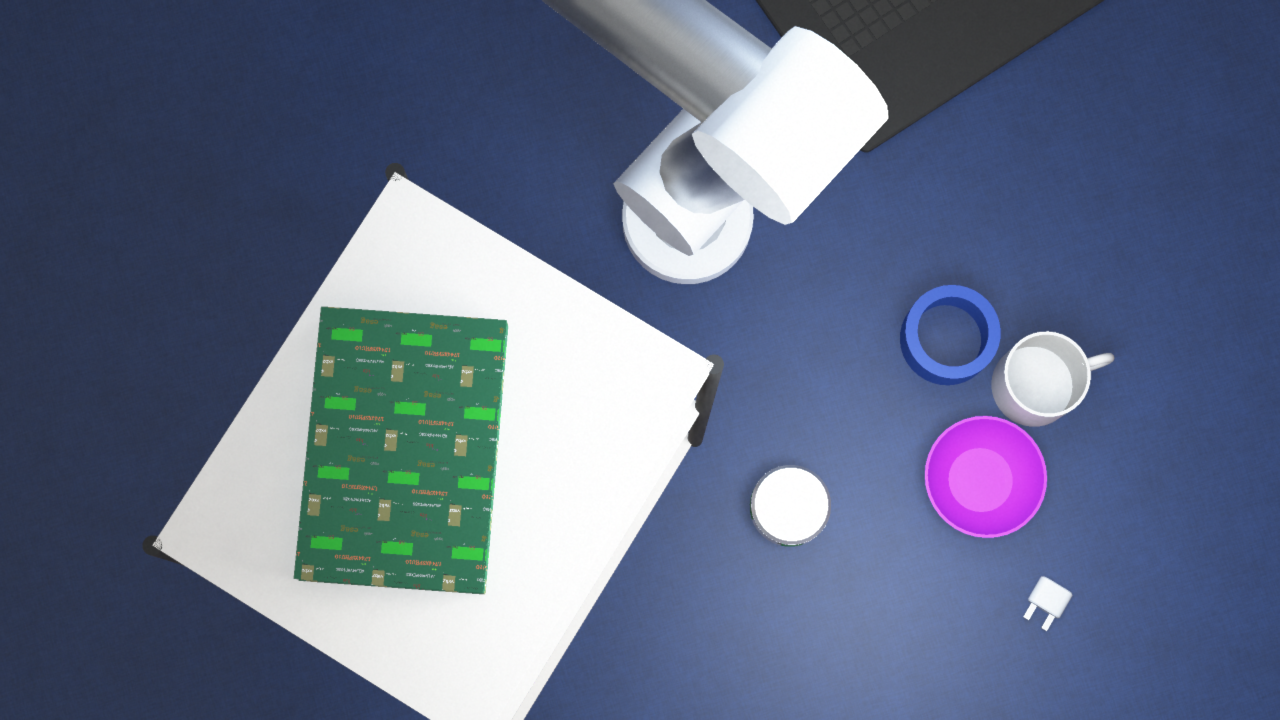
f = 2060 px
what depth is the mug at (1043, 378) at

Around 2.24m

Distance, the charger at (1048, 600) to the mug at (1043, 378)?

Around 0.24m

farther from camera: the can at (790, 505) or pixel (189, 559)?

The can at (790, 505)

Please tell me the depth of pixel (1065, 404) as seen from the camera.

Around 2.23m

